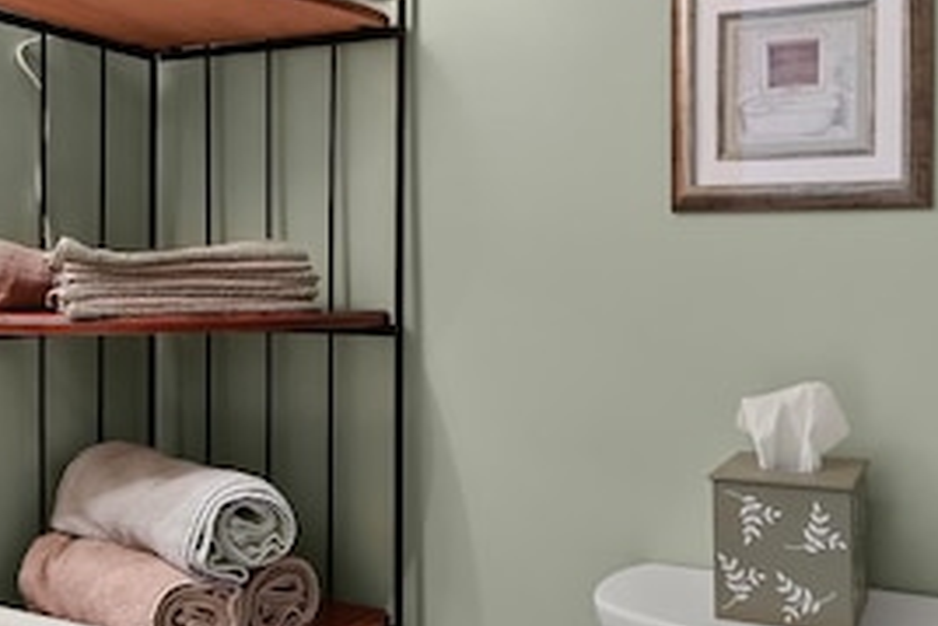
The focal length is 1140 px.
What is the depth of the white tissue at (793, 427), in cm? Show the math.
Endpoints: (737, 425), (849, 425)
Actual size ≈ 12.9 cm
Apparent size = 849 − 737 = 112 px
Distance = focal length × actual size / apparent size = 1140 × 12.9 / 112 = 131.3 cm
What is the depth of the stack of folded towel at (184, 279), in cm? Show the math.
Endpoints: (52, 279), (319, 279)
Actual size ≈ 34.4 cm
Apparent size = 319 − 52 = 267 px
Distance = focal length × actual size / apparent size = 1140 × 34.4 / 267 = 146.9 cm
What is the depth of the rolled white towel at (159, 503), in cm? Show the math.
Endpoints: (58, 483), (295, 544)
Actual size ≈ 31.1 cm
Apparent size = √((295 − 58)² + (544 − 483)²) = 245 px
Distance = focal length × actual size / apparent size = 1140 × 31.1 / 245 = 144.7 cm
